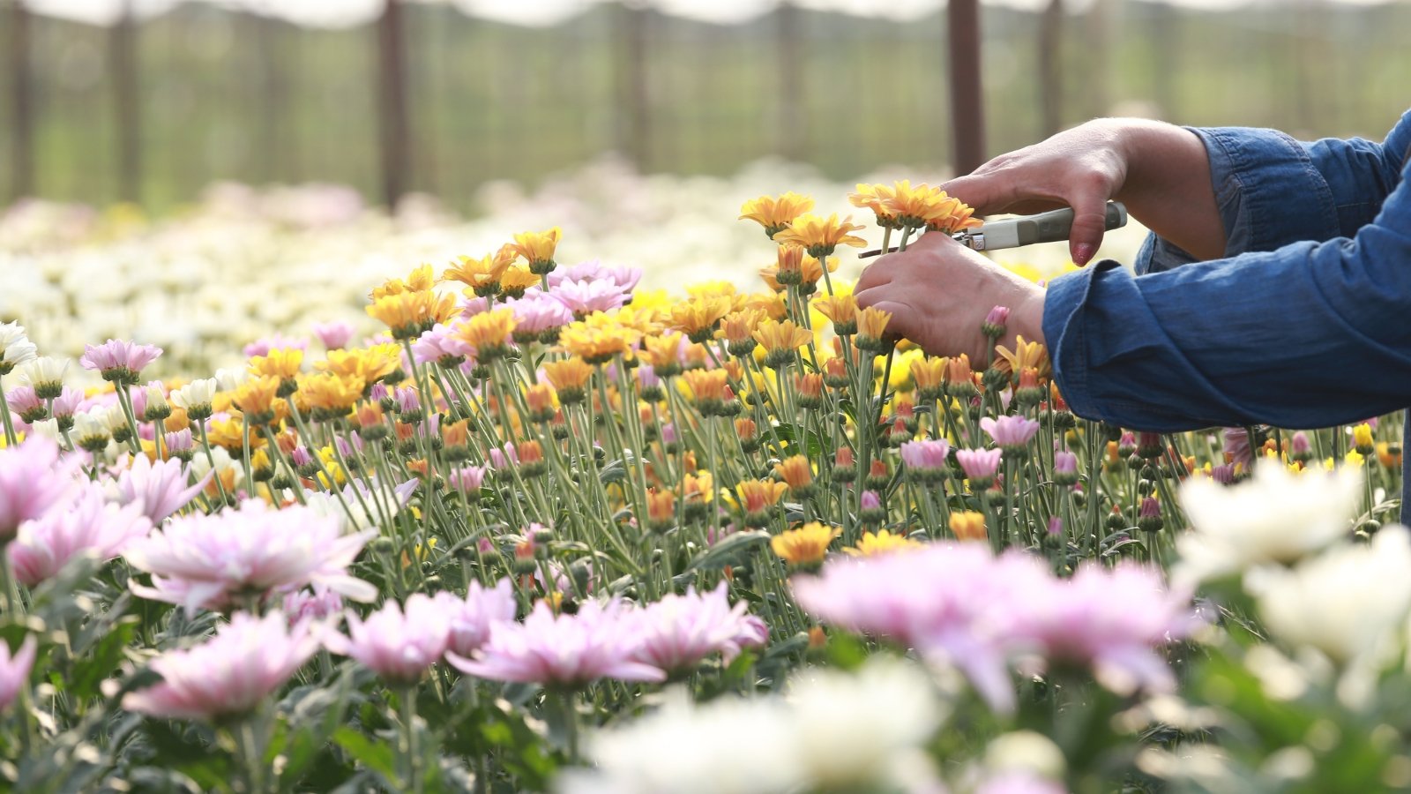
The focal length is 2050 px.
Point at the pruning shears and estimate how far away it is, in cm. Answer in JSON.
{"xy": [1025, 229], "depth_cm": 110.4}
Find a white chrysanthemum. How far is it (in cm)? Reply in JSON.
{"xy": [1263, 520], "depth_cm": 68.9}
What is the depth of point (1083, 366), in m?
0.966
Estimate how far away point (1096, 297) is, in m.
0.961
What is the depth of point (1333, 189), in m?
1.187
